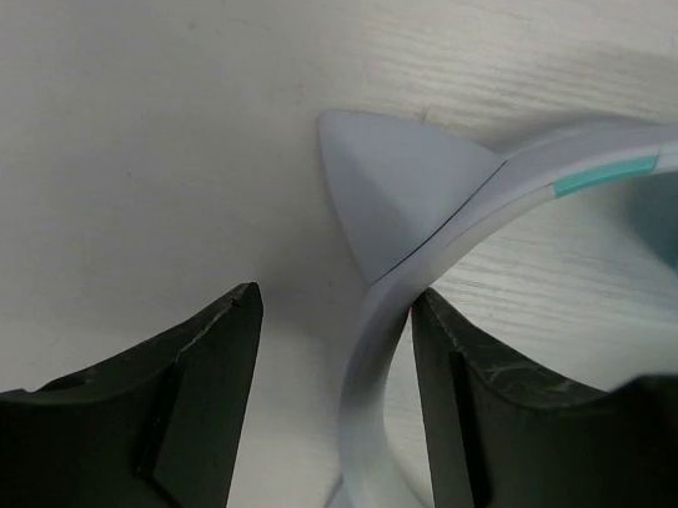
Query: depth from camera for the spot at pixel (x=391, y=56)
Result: Around 12.7 centimeters.
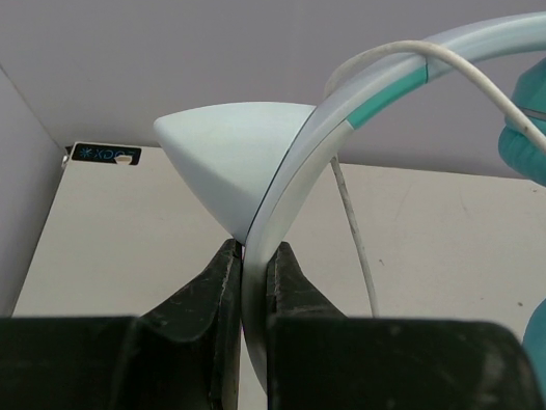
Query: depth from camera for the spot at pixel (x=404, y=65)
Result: Around 10.0 centimeters.
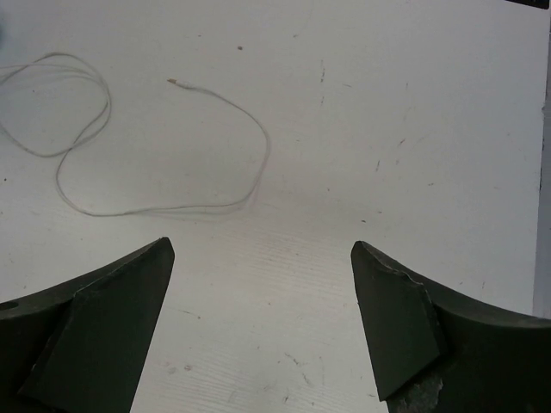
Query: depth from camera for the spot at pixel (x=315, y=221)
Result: Around 37.1 centimeters.
